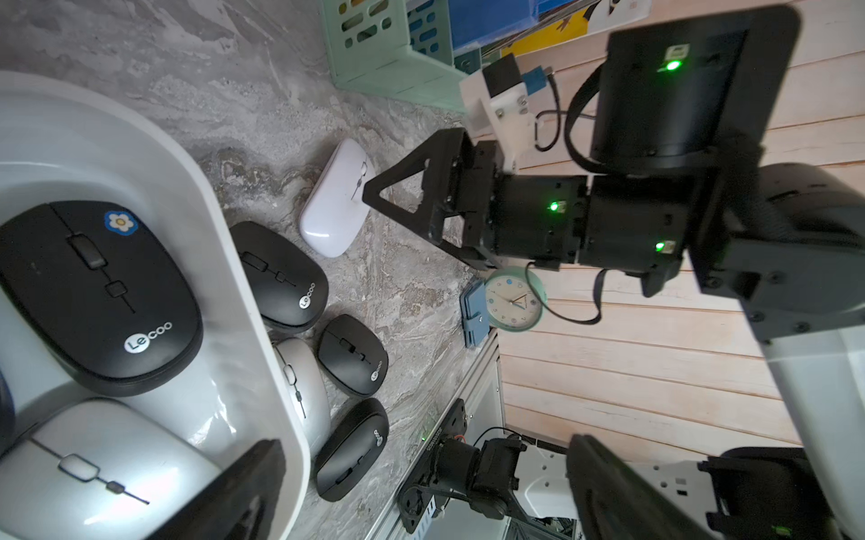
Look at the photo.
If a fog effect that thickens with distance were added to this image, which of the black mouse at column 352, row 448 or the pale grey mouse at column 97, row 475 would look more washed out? The black mouse.
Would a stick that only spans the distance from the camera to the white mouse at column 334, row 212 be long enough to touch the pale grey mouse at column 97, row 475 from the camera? Yes.
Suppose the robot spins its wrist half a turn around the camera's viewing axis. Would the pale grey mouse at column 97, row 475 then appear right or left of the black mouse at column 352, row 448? Right.
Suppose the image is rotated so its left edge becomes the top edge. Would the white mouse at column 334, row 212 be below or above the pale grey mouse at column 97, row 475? Below.
